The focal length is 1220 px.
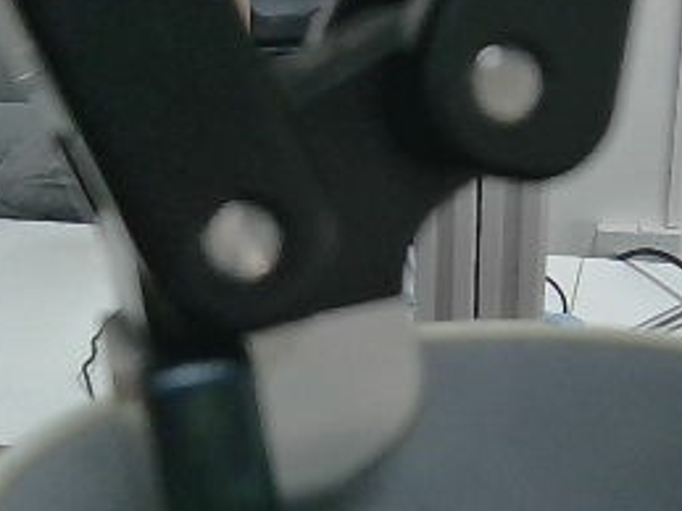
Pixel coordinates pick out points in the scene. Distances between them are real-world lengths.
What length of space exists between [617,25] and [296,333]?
4.1 centimetres

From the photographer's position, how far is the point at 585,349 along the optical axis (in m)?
0.14

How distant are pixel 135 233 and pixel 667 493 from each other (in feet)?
0.23

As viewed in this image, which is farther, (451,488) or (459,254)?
(459,254)

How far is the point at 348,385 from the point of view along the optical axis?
4.33 inches

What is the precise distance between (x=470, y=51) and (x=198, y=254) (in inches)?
1.17

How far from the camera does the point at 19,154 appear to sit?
1542 mm

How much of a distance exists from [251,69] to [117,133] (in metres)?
0.01

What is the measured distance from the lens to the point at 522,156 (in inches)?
4.37

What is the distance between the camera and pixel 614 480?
0.14m

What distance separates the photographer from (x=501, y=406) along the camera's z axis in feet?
0.46

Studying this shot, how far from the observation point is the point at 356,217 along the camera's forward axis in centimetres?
11.3

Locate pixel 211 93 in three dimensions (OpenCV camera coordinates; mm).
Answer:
(-11, -14, 103)

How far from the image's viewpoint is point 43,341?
113.2 cm

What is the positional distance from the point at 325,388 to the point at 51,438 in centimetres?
2.9

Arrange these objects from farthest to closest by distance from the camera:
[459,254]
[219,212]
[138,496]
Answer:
1. [459,254]
2. [138,496]
3. [219,212]

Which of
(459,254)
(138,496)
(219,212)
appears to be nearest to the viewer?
(219,212)

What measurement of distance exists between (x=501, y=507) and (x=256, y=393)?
4.6cm

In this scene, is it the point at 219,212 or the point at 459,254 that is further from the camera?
the point at 459,254

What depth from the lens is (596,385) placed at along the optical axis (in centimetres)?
13.8

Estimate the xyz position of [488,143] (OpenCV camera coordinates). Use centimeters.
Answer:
(1.3, -1.0, 11.0)

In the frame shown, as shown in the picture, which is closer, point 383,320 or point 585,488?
point 383,320

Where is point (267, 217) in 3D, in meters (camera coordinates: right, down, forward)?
(-0.006, -0.003, 0.107)
